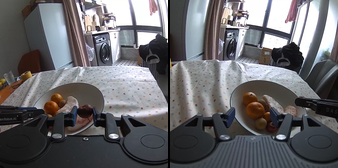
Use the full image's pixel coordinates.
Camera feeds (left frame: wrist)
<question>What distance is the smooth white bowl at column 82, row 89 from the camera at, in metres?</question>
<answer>Depth: 0.310 m.</answer>
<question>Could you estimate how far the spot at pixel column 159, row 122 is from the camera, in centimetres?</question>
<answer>Maybe 16.1 cm.</answer>
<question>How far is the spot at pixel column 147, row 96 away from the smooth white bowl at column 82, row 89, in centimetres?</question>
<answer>It comes to 21.2 cm.</answer>
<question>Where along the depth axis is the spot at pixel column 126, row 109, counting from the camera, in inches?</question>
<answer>9.2 in or so.</answer>
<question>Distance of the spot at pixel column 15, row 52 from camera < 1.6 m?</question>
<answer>Yes.</answer>
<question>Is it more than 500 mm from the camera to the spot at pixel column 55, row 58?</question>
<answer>Yes.</answer>
